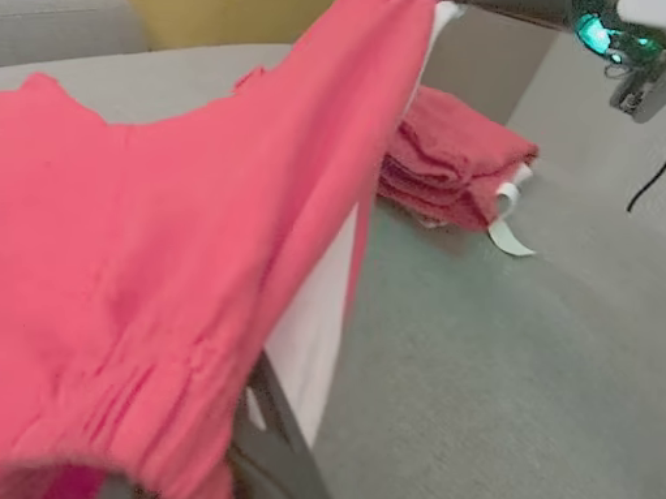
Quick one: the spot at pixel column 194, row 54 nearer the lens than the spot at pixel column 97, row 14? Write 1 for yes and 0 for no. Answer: 1
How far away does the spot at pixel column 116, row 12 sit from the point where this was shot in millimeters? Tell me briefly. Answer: 679 millimetres from the camera.
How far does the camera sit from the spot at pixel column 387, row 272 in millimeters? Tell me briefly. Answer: 340 millimetres from the camera.
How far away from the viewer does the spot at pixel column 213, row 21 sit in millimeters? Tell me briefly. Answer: I'd say 753 millimetres.
